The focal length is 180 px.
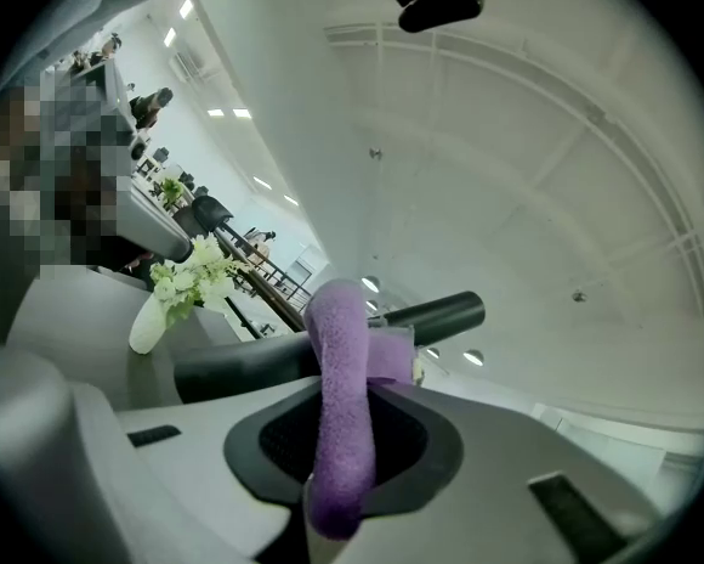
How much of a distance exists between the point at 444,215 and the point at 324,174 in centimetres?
219.6

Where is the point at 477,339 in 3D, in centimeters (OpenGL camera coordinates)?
(384.8, -175.5, -480.4)

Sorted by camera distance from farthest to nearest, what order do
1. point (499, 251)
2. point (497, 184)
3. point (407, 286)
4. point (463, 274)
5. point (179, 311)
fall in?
point (407, 286)
point (463, 274)
point (499, 251)
point (497, 184)
point (179, 311)

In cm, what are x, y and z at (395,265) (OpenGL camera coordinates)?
(126.8, 48.3, -525.6)

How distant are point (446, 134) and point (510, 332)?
4480mm

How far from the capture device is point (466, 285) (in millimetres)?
3820

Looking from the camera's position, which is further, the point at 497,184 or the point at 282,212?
the point at 282,212

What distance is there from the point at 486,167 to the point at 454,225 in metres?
1.22

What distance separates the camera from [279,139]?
2.06 metres

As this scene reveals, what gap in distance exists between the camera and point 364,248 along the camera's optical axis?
17.879ft

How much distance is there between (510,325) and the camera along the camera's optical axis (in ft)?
11.35

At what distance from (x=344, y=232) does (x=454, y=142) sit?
3153 mm

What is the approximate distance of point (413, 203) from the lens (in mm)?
3118

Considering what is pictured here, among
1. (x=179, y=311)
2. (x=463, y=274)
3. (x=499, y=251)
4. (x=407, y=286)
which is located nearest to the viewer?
(x=179, y=311)

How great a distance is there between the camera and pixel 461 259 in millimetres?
3355

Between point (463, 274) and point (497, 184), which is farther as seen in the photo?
point (463, 274)

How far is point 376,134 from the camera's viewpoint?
231.0 centimetres

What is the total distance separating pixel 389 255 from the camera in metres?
5.05

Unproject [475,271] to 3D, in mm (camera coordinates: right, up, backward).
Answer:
(2525, 214, -3328)

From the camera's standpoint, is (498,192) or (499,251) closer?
(498,192)

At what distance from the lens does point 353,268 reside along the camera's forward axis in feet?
20.79

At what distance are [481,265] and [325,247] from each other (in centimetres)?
366.8

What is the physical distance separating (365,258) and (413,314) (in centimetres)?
580.3
